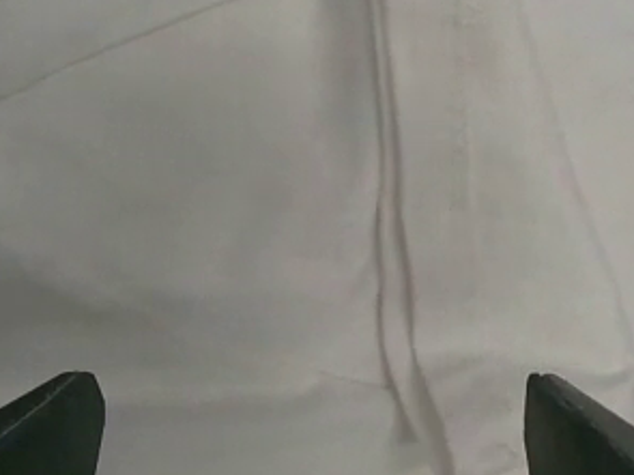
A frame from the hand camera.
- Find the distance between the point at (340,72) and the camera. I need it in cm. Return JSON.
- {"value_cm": 21.4}
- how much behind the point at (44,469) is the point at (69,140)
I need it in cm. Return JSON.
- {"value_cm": 7.1}
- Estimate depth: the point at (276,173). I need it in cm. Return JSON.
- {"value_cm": 21.2}
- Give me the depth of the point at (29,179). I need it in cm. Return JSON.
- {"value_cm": 19.0}
